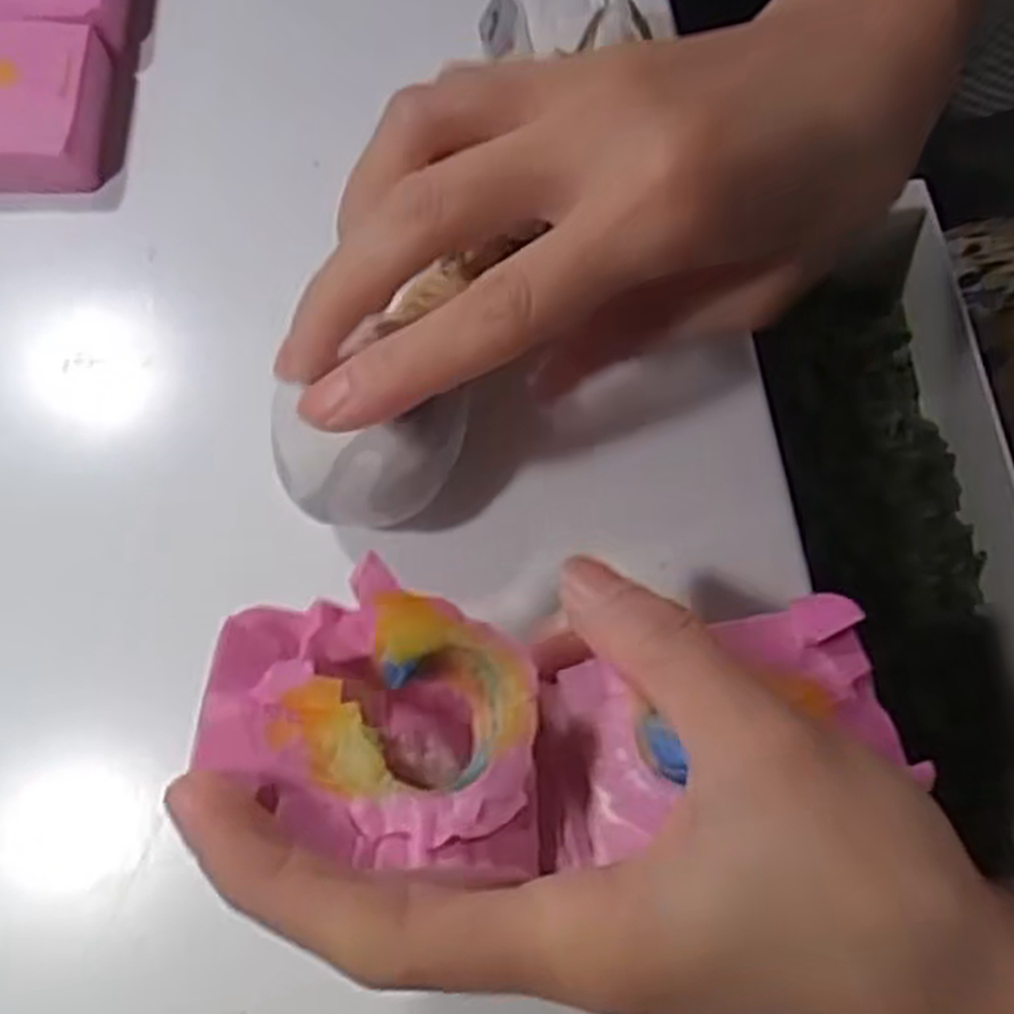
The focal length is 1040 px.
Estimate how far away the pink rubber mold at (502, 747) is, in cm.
21.2
